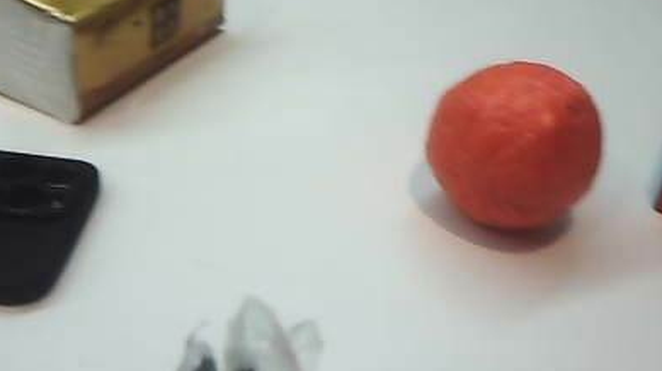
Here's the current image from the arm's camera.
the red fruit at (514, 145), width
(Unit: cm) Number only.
7.2
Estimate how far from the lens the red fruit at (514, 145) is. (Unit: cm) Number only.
30.9
